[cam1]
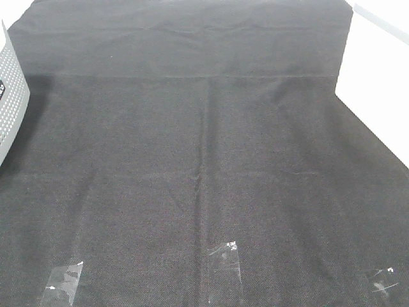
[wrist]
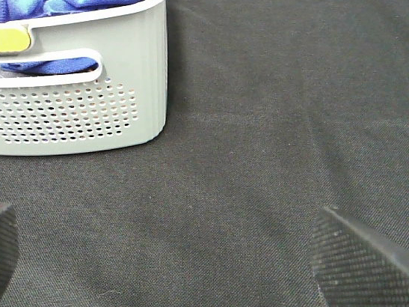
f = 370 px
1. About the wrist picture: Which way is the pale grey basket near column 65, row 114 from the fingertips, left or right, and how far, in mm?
104mm to the left
